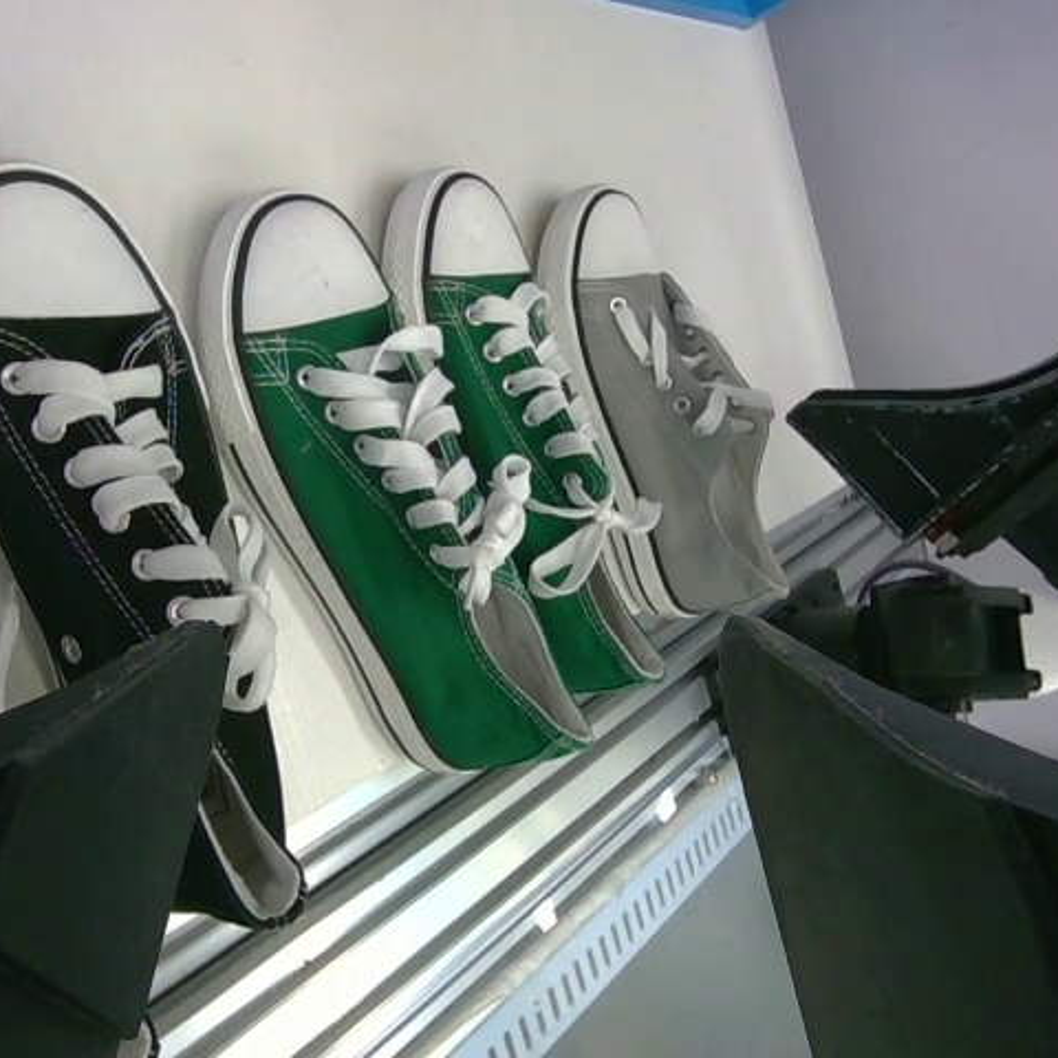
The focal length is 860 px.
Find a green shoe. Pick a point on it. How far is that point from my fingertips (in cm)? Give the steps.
Where the fingertips would meet: pixel (468, 641), depth ≈ 14.9 cm
Green shoe: pixel (455, 254), depth ≈ 38.8 cm
Ahead = object depth - fingertip depth = 38.8 - 14.9 = 23.9 cm
Right of the fingertips ≈ -0.5 cm
Down from the fingertips ≈ -14.3 cm
Distance = √(ahead² + right² + down²) = √(23.9² + (-0.5)² + (-14.3)²) = 27.9 cm
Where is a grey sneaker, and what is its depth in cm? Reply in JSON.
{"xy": [679, 419], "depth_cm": 47.2}
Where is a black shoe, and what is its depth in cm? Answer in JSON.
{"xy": [62, 397], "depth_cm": 24.9}
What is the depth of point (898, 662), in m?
0.510
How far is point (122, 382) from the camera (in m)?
0.268
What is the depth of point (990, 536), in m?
0.373
